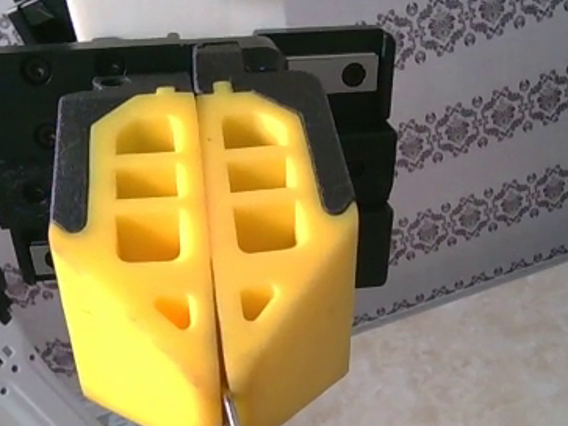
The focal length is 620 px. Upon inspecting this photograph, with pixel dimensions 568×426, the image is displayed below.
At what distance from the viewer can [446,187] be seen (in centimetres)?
82.7

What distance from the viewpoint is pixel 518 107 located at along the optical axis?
0.792 m

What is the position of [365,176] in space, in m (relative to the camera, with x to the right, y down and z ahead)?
(0.021, -0.009, 0.165)

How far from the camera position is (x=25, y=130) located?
5.51 inches

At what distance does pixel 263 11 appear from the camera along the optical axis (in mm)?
156

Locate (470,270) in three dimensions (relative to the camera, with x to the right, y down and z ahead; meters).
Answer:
(0.268, 0.083, 0.900)

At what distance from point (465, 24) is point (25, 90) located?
2.218ft

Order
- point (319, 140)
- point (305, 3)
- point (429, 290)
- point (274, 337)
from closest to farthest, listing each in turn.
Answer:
point (274, 337) < point (319, 140) < point (305, 3) < point (429, 290)

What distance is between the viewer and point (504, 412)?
2.158 feet

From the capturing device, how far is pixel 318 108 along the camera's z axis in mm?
120

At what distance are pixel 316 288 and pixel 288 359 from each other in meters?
0.012

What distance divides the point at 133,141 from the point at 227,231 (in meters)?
0.031

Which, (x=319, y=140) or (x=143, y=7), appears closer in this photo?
(x=319, y=140)

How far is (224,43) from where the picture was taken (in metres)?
0.140

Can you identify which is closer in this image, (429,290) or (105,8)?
(105,8)

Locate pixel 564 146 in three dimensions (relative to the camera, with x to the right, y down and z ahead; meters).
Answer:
(0.366, -0.086, 0.831)

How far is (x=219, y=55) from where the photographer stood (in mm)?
131

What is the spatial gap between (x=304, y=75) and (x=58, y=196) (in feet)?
0.181

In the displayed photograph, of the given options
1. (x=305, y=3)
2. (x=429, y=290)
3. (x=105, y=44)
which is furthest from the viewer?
(x=429, y=290)

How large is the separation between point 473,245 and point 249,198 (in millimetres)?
824

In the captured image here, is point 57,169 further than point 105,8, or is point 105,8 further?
point 105,8

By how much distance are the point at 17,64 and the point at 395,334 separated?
28.61 inches

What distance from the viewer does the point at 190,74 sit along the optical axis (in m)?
0.139
